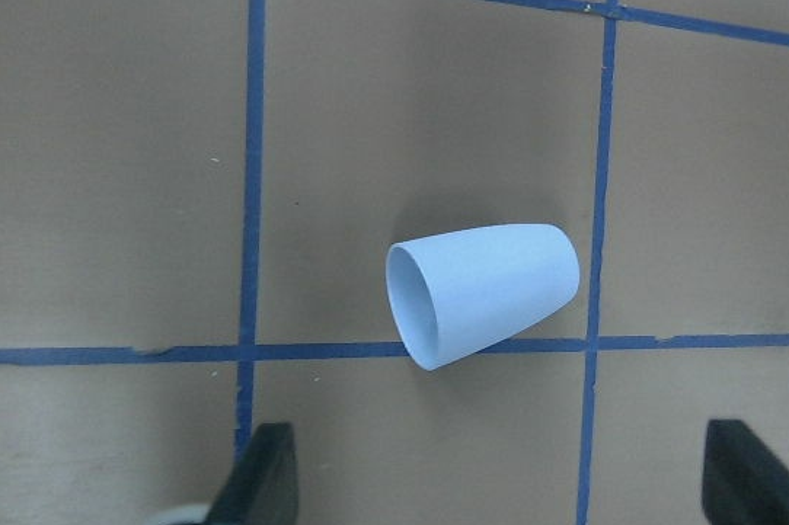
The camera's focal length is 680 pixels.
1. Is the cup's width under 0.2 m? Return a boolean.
true
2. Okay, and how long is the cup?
approx. 0.122 m
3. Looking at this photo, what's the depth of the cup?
approx. 0.382 m
